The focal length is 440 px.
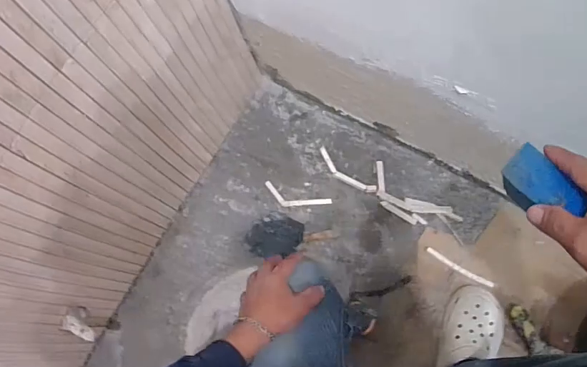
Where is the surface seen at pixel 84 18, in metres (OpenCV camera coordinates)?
(-0.236, -0.187, 0.440)

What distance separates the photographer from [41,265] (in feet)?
1.890

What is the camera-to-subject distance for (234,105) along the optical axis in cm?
87.9

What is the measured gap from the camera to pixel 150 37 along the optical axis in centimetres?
55.6

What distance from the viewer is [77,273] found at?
26.16 inches

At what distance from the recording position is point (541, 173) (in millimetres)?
350

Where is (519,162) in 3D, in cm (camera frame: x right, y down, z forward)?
(20.6, -1.5, 36.7)

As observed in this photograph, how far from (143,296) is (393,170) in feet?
1.845

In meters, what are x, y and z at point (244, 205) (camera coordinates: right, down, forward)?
(-0.096, 0.045, 0.877)

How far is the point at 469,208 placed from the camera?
2.675 feet

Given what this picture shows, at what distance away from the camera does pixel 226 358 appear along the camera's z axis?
18.59 inches

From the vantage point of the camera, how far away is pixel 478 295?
0.740 m

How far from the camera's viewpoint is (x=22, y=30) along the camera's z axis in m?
0.375
